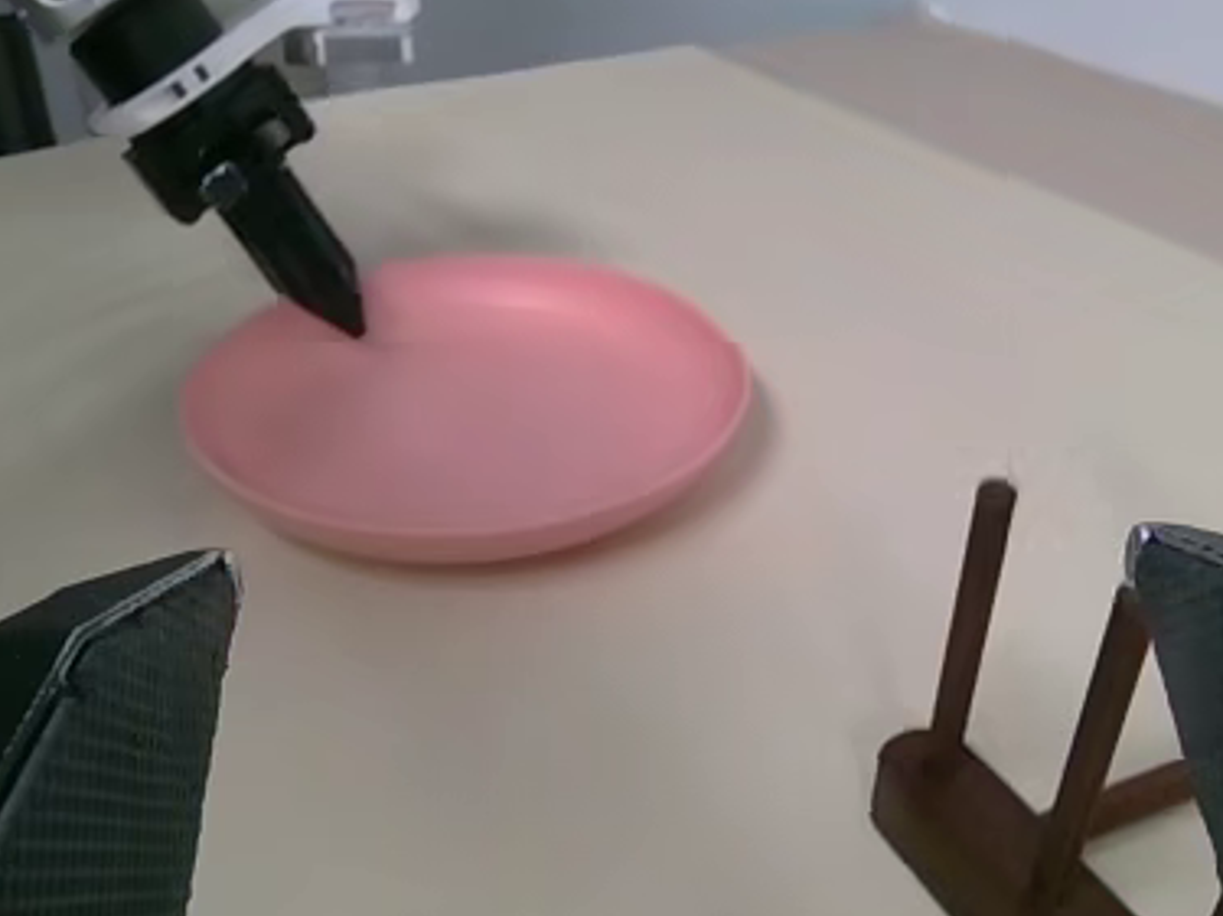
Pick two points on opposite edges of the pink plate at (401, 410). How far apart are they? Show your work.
True span ≈ 17.9 cm
Edge pixels: (184, 410), (745, 410)
Span in pixels = 745 - 184 = 561 px
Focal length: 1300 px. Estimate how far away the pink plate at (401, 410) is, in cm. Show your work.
Distance from the camera = focal length * true span / span in pixels = 1300 * 17.9 / 561 = 41.5 cm
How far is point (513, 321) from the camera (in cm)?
48.2
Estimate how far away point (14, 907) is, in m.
0.06
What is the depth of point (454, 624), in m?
0.35
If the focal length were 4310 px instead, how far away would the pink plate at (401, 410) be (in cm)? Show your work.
Distance from the camera = focal length * true span / span in pixels = 4310 * 17.9 / 561 = 137.5 cm
